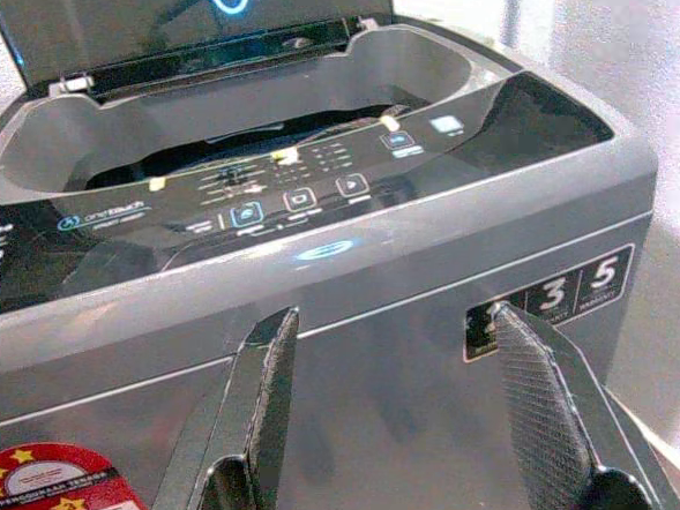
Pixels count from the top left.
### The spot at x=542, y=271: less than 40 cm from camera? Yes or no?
yes

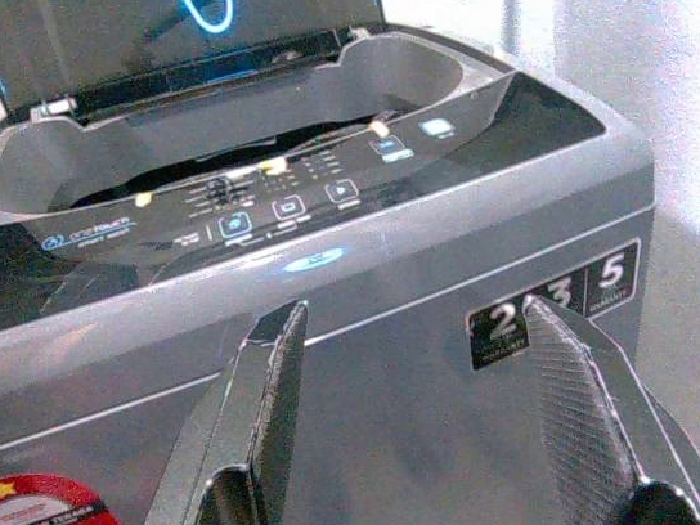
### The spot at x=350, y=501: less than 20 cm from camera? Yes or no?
no

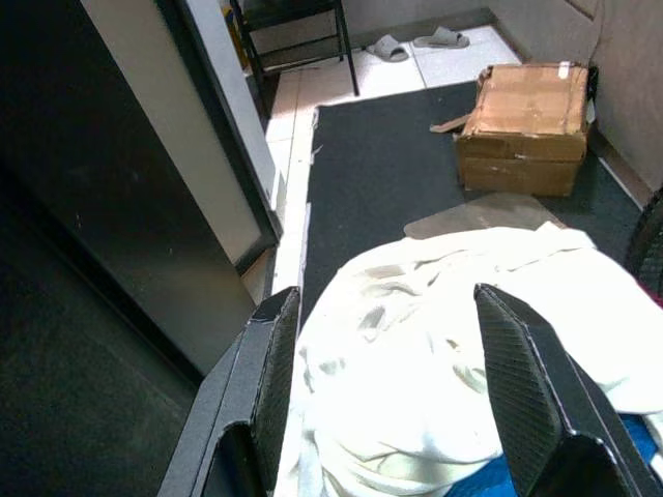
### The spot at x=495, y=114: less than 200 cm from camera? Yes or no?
yes

